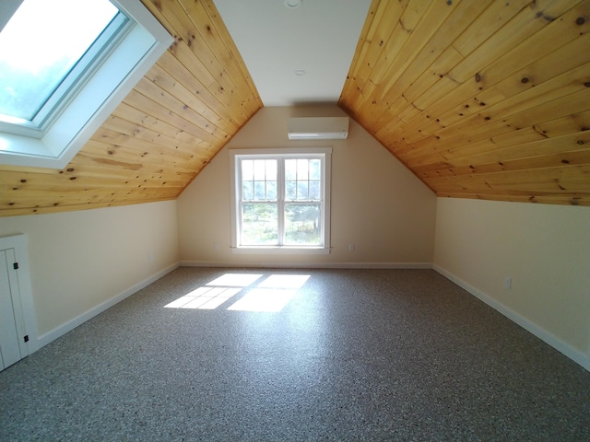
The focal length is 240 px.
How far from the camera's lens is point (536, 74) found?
127 cm

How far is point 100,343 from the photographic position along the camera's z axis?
205cm

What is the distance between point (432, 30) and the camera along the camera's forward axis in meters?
1.44

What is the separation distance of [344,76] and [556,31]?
181 centimetres

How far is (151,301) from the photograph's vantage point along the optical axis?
282cm

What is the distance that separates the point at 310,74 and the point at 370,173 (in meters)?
1.84

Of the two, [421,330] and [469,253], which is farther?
[469,253]

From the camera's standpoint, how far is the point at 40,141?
5.35 feet

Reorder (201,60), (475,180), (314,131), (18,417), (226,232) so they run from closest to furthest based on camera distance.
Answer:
(18,417) < (201,60) < (475,180) < (314,131) < (226,232)

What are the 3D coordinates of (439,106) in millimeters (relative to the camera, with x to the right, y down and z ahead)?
(1240, -986, 2027)

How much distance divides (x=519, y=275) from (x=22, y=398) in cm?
409

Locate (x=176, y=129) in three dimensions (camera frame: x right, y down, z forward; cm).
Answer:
(-121, -94, 241)

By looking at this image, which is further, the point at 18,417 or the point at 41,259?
the point at 41,259

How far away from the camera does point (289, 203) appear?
13.1 feet

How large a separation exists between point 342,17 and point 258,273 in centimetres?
321

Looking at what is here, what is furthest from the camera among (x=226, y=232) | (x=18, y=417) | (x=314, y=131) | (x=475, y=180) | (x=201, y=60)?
(x=226, y=232)

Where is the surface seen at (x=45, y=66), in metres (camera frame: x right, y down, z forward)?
(-1.52, -0.94, 1.44)

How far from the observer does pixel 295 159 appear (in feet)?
12.9

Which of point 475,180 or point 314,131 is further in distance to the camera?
point 314,131

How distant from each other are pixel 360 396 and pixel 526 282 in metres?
2.03

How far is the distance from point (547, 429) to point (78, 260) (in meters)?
3.75

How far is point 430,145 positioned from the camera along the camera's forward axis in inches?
105

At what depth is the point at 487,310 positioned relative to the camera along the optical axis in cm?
257
